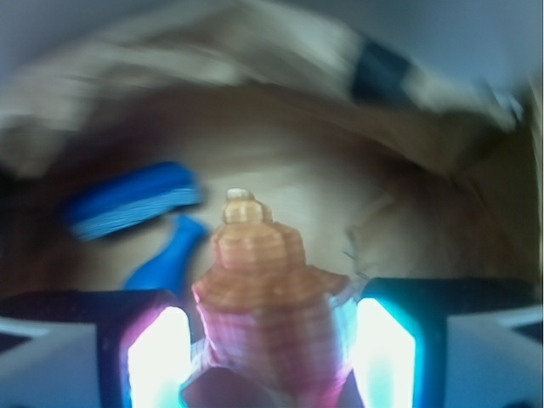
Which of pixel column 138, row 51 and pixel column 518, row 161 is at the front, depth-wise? Pixel column 518, row 161.
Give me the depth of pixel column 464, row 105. About 58 millimeters.
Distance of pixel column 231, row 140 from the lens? About 172 millimeters.
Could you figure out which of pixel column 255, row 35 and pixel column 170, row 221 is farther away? Pixel column 170, row 221.
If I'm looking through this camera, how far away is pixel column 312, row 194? About 172 millimeters.
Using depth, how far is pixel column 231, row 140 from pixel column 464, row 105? About 132 millimeters.
